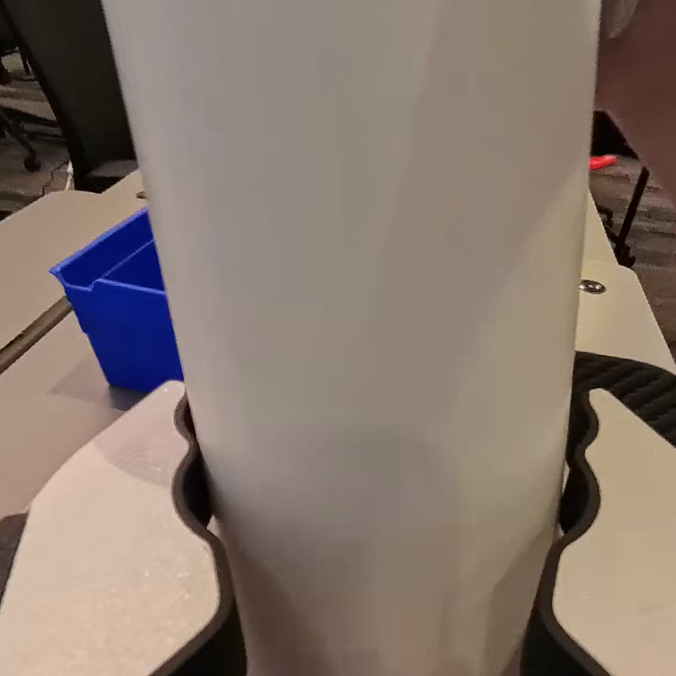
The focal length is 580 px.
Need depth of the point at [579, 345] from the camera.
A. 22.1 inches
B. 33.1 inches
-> A
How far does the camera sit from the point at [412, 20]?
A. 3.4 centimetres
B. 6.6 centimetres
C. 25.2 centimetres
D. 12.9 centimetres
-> B
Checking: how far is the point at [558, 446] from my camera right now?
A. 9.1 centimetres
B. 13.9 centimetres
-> A
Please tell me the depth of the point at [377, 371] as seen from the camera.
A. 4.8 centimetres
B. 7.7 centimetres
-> B
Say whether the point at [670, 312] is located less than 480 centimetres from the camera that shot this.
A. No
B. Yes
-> B
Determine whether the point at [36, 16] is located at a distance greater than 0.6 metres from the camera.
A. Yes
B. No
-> A
